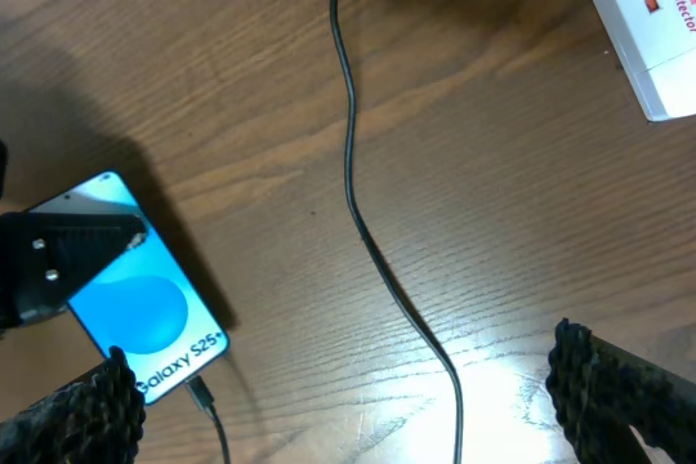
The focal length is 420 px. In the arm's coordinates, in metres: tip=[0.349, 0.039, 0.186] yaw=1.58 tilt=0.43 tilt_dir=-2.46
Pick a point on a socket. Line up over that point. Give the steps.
Socket: pixel (682, 53)
Spot straight below the gripper: (410, 255)
Error right in the picture: about 0.134 m
Error up in the picture: about 0.113 m
Picture right, in the arm's axes = (cos(yaw), sin(yaw)) = (cos(1.58), sin(1.58)) = (-0.009, 1.000)
Picture up, in the arm's axes = (-sin(yaw), cos(yaw)) = (-1.000, -0.009)
Move = error right * picture right + error up * picture up = 0.134 * (-0.009, 1.000) + 0.113 * (-1.000, -0.009) = (-0.114, 0.133) m
New position = tip + move = (0.349, 0.039) + (-0.114, 0.133) = (0.235, 0.172) m
Length of the move = sqrt((-0.114)^2 + 0.133^2) = 0.175 m
Lined up already (within 0.02 m)? 0.175 >= 0.02, so no
